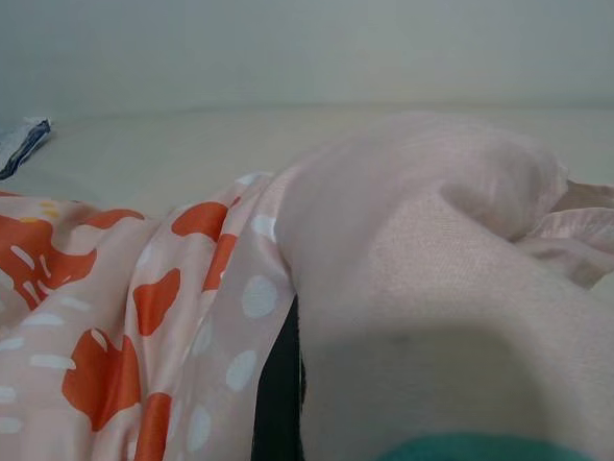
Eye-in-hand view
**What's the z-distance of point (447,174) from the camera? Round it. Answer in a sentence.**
I'd say 8 centimeters.

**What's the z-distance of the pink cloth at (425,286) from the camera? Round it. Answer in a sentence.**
I'd say 7 centimeters.

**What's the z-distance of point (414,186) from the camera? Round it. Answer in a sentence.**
I'd say 8 centimeters.

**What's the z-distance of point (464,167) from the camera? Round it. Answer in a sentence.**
I'd say 8 centimeters.

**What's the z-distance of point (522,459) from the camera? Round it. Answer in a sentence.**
I'd say 7 centimeters.

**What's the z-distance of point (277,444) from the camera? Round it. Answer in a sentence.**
I'd say 6 centimeters.

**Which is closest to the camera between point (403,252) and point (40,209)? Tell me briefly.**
Going with point (403,252).

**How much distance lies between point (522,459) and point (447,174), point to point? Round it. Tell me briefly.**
Around 5 centimeters, point to point.

